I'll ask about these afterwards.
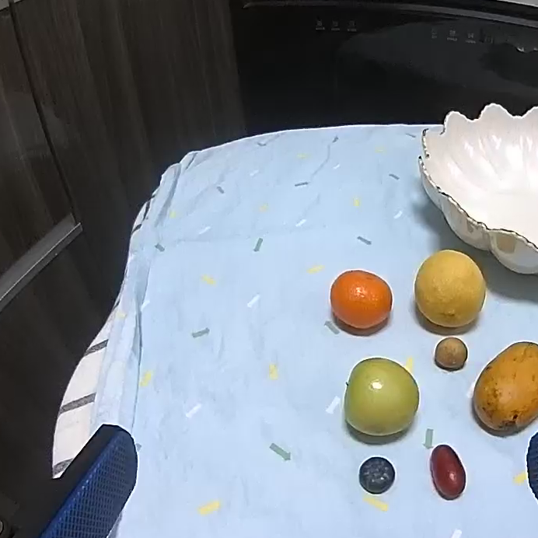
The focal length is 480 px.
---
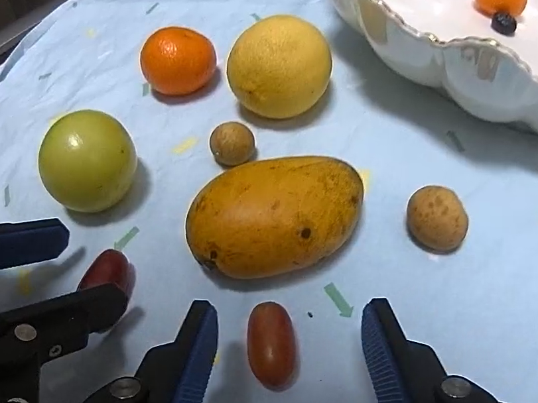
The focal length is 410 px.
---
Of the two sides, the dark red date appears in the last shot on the left.
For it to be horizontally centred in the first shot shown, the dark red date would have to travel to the left.
